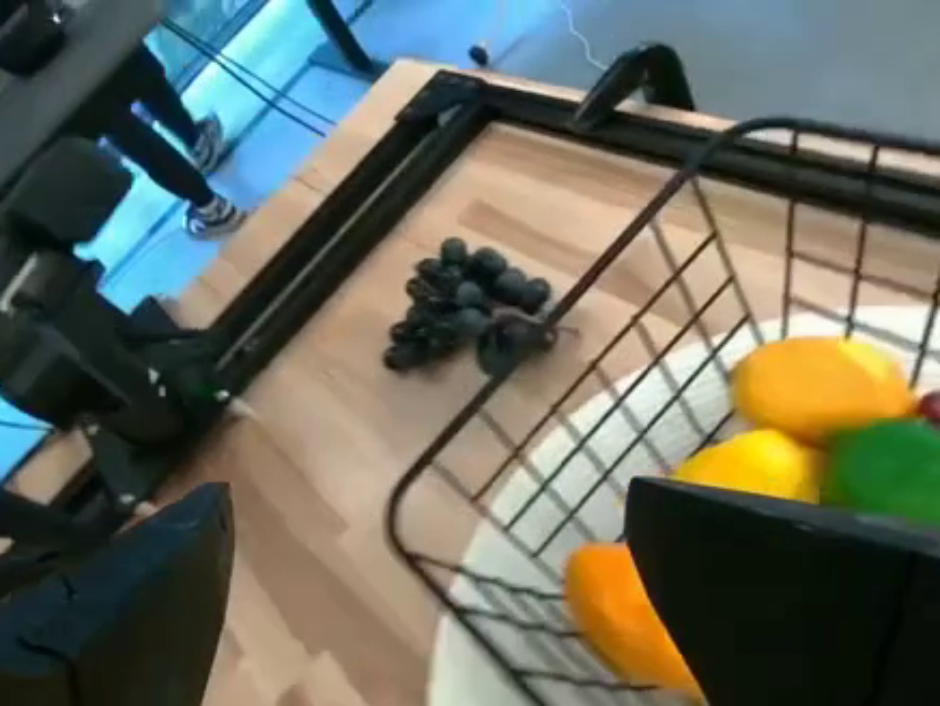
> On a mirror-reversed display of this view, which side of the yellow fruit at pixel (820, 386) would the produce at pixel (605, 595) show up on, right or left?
right
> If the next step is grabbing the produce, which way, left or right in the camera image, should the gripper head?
right
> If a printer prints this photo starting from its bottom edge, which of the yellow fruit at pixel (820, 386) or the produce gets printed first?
the produce
